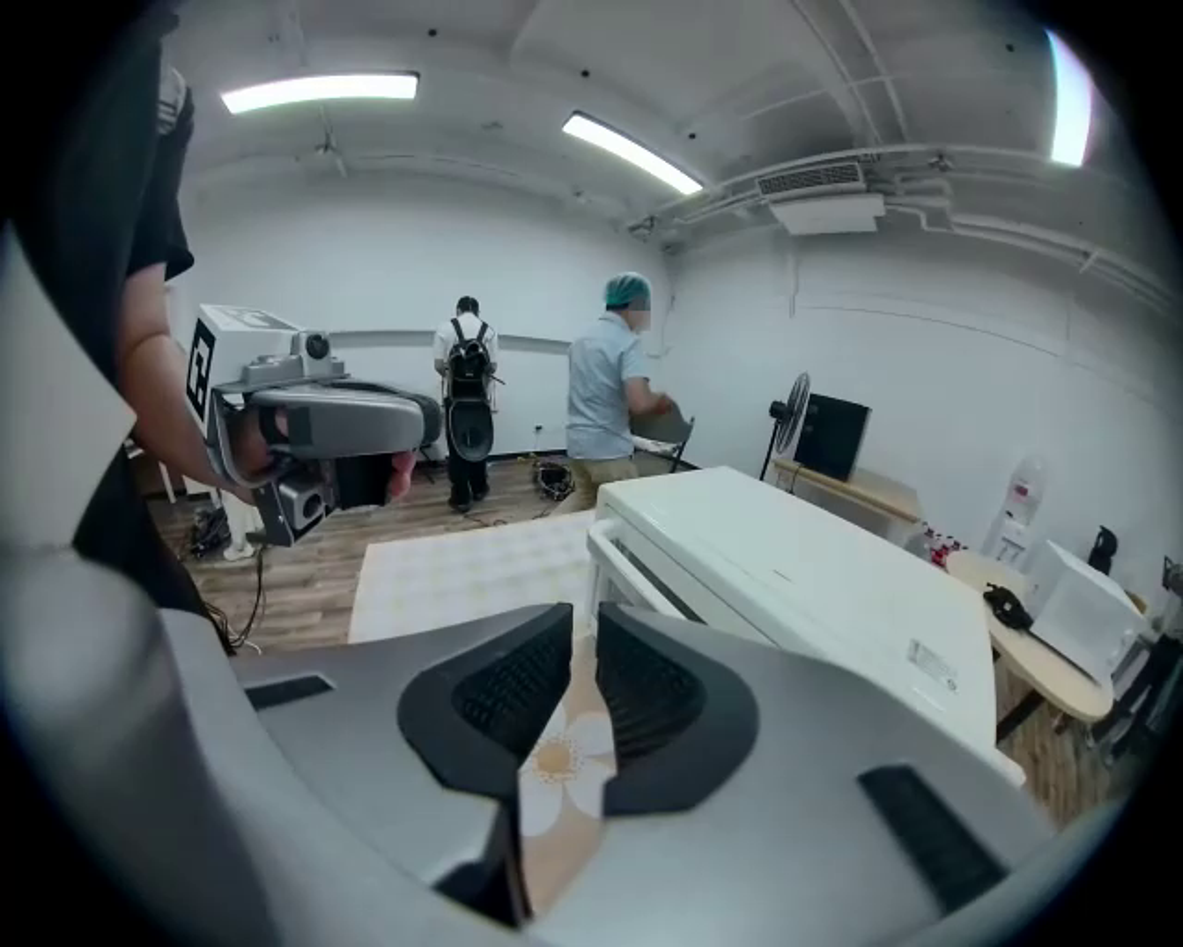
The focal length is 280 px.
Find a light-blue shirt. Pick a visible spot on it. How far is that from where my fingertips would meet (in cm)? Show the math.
Where the fingertips would meet: at (574, 602), depth ≈ 10.7 cm
Light-blue shirt: at (605, 356), depth ≈ 108.4 cm
Forward = object depth − fingertip depth = 108.4 − 10.7 = 97.7 cm
Right of the fingertips ≈ 6.1 cm
Down from the fingertips ≈ -51.8 cm
Distance = √(forward² + right² + down²) = √(97.7² + 6.1² + (-51.8)²) = 110.8 cm
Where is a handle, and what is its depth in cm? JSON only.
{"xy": [601, 533], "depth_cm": 28.5}
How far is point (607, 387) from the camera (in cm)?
113.8
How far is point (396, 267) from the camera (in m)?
1.994
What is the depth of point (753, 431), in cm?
286.6
